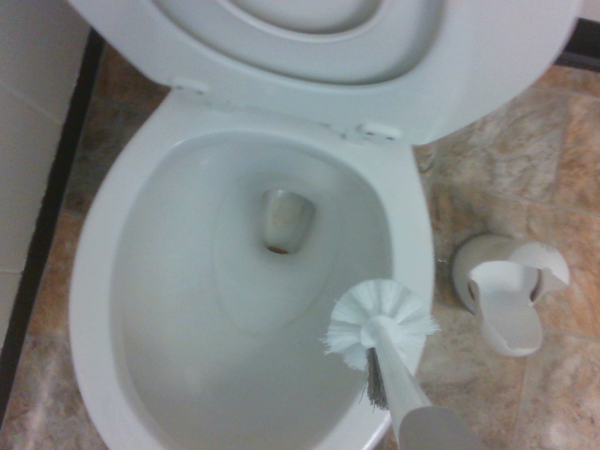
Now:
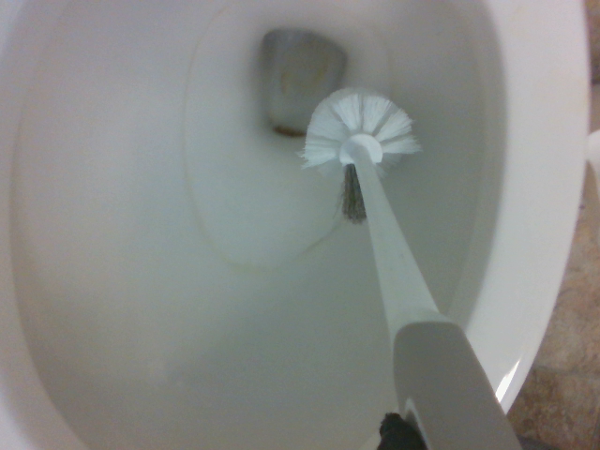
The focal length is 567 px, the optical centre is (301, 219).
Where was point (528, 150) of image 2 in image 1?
[398, 227]
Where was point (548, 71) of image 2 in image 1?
[408, 189]
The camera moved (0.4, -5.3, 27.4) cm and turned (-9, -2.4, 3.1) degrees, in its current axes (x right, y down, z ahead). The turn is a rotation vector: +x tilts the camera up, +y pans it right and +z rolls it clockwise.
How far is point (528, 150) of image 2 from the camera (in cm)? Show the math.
In image 1: (398, 227)
Lens distortion: small
Corrected for the turn = (398, 227) rotated by (9, 2.4, -3.1) degrees = (422, 131)
Disparity in x = 422 - 528 = -106 px
Pixels from centre = 422 - 301 = 121 px
Depth = (focal length · move right - pixels from centre · move ahead) / disparity = (567 · 0.4 - 121 · 27.4) / (-106) = (226.8 - 3315.4) / (-106) = -3088.6 / (-106) = 29.1 cm
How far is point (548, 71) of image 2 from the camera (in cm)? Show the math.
In image 1: (408, 189)
Lens distortion: small
Corrected for the turn = (408, 189) rotated by (9, 2.4, -3.1) degrees = (431, 91)
Disparity in x = 431 - 548 = -117 px
Pixels from centre = 431 - 301 = 130 px
Depth = (focal length · move right - pixels from centre · move ahead) / disparity = (567 · 0.4 - 130 · 27.4) / (-117) = (226.8 - 3562) / (-117) = -3335.2 / (-117) = 28.5 cm
